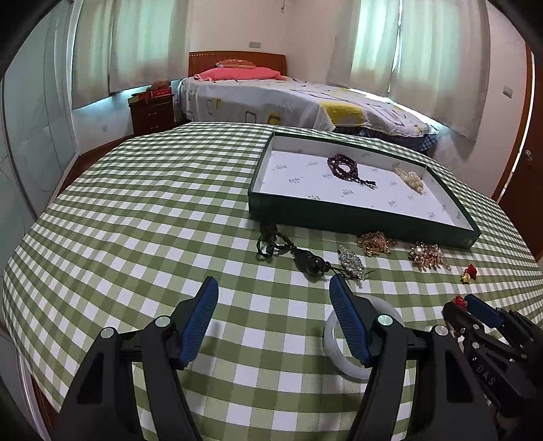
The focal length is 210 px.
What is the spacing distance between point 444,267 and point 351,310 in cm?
20.2

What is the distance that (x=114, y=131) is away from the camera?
1.63 meters

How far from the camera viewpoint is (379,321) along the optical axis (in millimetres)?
68

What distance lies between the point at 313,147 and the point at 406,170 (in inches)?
7.92

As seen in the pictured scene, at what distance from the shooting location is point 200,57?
5.452 ft

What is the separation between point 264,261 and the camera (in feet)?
0.60

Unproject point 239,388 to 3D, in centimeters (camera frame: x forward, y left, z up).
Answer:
(10.1, 2.2, -10.2)

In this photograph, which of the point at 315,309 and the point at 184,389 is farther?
the point at 315,309

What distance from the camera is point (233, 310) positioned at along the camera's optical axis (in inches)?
5.69

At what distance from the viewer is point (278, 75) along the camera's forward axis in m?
1.89

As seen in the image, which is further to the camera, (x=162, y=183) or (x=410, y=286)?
(x=162, y=183)

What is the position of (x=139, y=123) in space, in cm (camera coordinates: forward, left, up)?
(153.8, 132.2, 101.2)

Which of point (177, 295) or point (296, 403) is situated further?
point (177, 295)

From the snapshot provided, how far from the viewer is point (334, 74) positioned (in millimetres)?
1727

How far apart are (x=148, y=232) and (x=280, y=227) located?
14.4 cm

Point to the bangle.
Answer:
(353, 363)

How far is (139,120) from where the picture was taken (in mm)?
1514

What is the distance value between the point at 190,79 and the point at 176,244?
228.8cm
